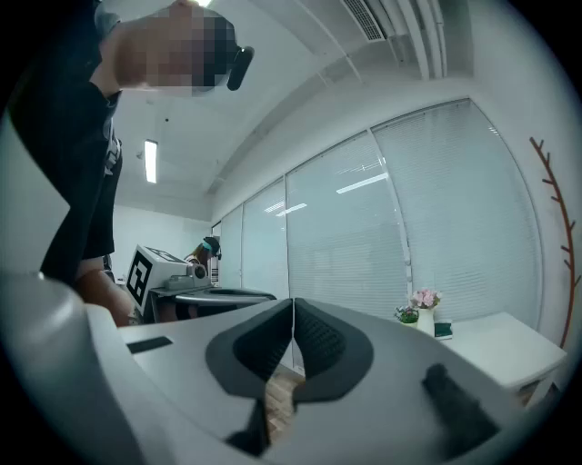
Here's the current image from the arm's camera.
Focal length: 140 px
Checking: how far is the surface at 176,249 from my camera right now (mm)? Approximately 2819 millimetres.
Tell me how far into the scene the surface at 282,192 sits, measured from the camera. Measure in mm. Maybe 1693 millimetres.
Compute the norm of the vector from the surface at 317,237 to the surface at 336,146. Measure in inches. About 37.7 inches.
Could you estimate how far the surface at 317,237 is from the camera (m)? The surface at 317,237 sits about 1.258 metres away.
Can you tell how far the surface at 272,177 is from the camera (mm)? About 1885 millimetres from the camera.
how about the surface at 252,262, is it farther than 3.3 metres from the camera no
